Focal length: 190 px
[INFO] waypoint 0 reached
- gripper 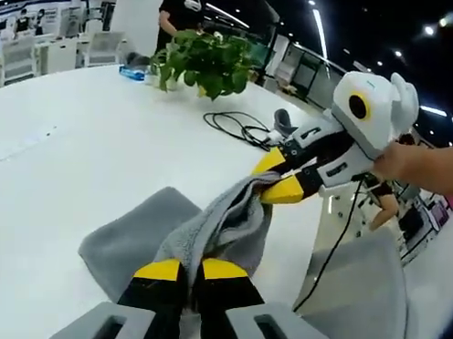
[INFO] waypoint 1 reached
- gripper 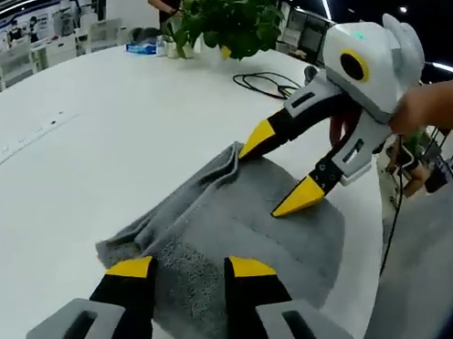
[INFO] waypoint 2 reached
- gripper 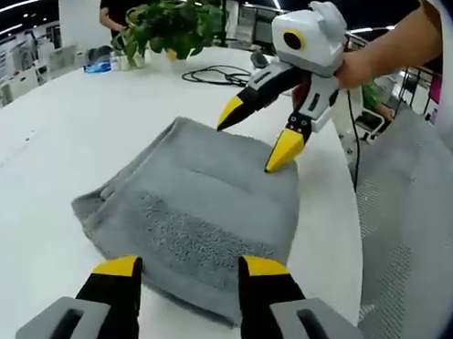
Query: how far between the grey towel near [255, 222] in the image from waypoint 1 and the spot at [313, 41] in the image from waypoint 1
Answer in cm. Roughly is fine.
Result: I get 661 cm.
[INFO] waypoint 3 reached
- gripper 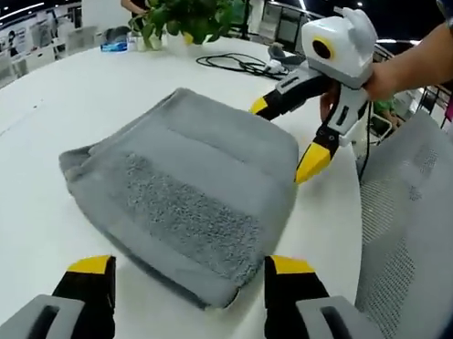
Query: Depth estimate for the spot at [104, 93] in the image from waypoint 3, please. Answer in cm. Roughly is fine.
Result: 30 cm, roughly.
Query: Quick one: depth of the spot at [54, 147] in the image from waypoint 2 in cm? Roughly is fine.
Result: 23 cm from the camera.
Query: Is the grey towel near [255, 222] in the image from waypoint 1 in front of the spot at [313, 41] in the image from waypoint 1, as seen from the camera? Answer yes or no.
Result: yes
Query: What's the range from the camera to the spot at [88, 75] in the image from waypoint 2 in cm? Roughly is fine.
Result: I'd say 59 cm.
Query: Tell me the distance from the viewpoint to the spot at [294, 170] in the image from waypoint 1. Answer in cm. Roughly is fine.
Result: 29 cm or so.
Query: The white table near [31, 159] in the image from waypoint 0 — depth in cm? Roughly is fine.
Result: Depth: 23 cm.
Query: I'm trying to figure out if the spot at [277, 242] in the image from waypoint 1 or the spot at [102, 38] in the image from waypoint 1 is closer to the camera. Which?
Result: The spot at [277, 242] in the image from waypoint 1 is the nearer one.
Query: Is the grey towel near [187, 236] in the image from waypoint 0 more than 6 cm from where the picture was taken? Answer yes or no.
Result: yes
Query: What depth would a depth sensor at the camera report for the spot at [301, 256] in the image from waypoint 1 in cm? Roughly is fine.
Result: Its depth is about 15 cm.
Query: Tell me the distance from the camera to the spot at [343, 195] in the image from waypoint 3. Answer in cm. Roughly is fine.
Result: Somewhere near 22 cm.
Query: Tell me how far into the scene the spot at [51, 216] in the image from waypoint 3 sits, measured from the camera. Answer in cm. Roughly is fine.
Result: 12 cm, roughly.
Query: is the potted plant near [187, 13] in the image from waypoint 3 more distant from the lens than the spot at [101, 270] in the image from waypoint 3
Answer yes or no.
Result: yes
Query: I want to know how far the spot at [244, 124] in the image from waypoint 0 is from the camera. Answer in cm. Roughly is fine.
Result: Looks like 72 cm.
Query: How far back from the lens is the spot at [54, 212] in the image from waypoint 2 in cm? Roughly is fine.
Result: About 15 cm from the camera.
